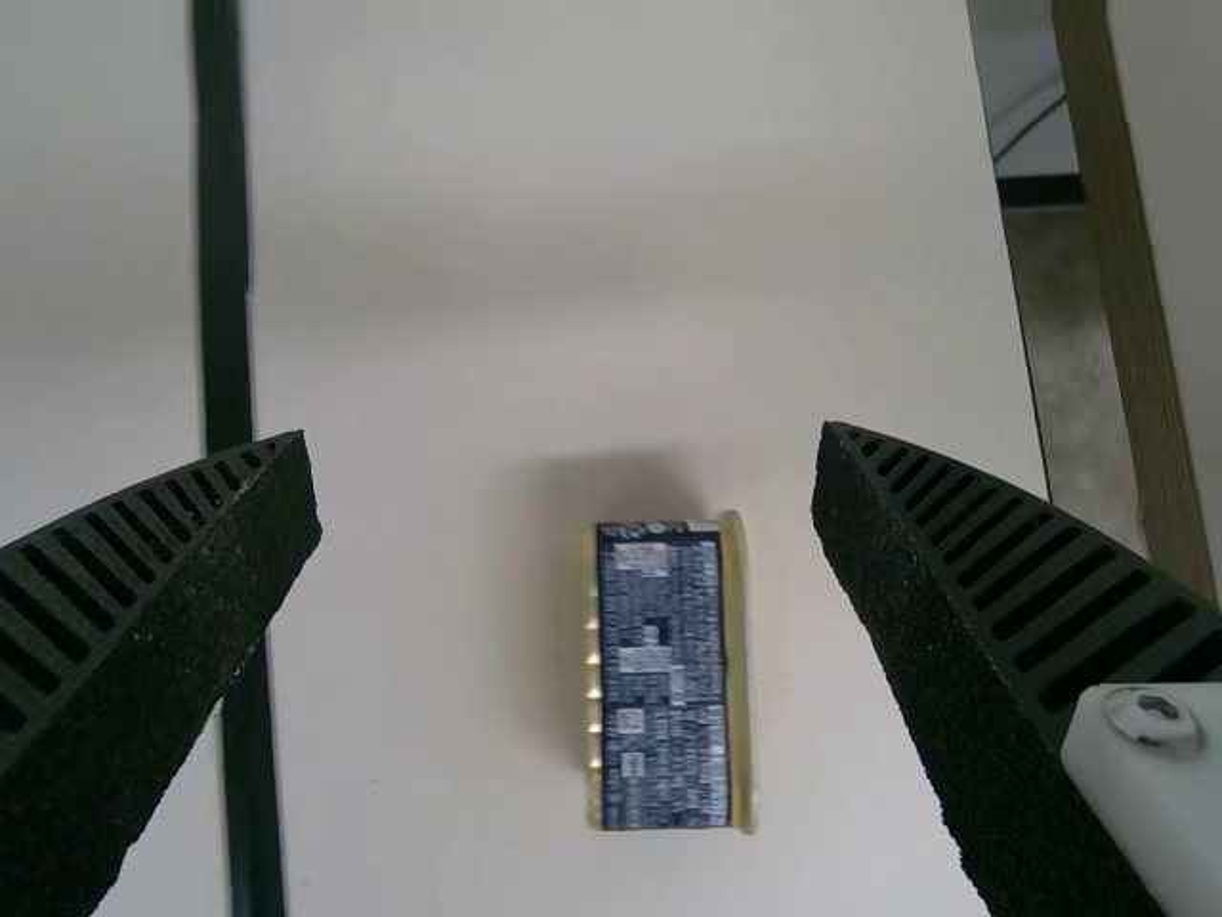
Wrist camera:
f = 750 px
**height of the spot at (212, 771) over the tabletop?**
0.0 centimetres

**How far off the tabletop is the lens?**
28.1 centimetres

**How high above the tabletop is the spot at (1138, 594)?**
21.3 centimetres

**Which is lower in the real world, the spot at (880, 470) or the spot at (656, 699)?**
the spot at (656, 699)

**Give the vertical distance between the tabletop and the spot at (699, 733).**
5.1 centimetres

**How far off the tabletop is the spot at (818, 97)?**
0.0 centimetres

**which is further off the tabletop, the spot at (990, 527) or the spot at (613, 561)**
the spot at (990, 527)

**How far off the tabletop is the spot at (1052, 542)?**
20.4 centimetres

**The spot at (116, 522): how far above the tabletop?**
18.9 centimetres

